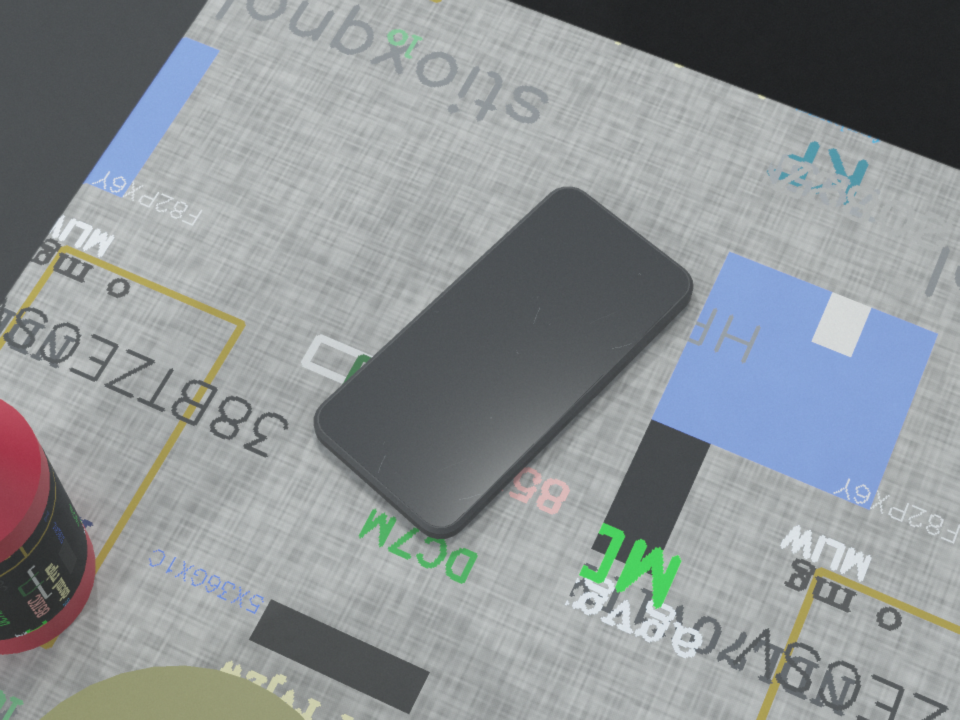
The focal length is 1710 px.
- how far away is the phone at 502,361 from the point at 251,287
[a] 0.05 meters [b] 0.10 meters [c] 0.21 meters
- b
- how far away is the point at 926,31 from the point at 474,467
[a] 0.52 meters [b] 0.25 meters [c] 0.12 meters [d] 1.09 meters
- a
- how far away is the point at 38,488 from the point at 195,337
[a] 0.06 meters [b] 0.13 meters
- b
